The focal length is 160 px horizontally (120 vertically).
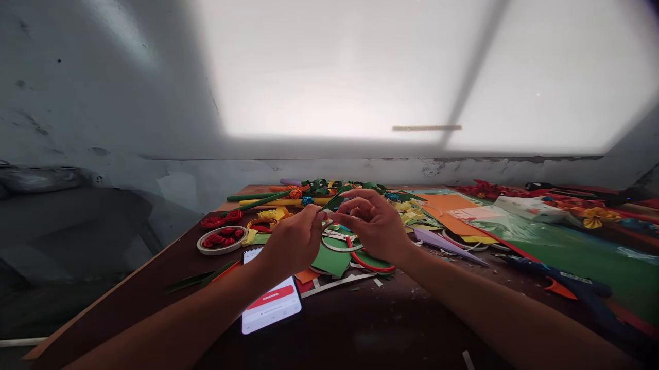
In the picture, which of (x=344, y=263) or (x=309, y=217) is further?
(x=344, y=263)

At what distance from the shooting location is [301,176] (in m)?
0.75

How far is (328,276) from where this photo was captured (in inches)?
10.50

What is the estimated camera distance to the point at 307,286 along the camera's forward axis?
25.1 centimetres

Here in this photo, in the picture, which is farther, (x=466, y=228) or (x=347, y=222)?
(x=466, y=228)

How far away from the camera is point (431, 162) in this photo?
2.597 feet

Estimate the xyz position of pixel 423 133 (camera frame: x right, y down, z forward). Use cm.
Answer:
(39.2, -29.0, 69.3)

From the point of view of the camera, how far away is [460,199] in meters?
0.60

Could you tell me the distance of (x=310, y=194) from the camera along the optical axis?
1.746 ft

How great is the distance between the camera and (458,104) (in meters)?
0.63

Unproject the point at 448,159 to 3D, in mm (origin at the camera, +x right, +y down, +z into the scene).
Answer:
(571, -164, 795)

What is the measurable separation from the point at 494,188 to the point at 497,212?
234mm

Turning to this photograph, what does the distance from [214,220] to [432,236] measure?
51.9 cm

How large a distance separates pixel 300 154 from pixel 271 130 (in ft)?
0.54

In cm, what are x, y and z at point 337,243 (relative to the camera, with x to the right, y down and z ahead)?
(1.2, 16.6, 33.9)

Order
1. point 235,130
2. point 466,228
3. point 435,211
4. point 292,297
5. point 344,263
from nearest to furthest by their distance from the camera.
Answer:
1. point 292,297
2. point 344,263
3. point 466,228
4. point 435,211
5. point 235,130

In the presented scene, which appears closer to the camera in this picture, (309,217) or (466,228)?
(309,217)

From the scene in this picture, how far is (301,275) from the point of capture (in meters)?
0.27

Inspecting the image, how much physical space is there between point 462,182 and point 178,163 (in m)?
1.39

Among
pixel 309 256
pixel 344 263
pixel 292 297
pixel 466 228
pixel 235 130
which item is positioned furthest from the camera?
pixel 235 130

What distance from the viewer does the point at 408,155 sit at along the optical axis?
756 millimetres

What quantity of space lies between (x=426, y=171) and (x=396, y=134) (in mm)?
304

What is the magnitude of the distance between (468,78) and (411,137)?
11.97 inches
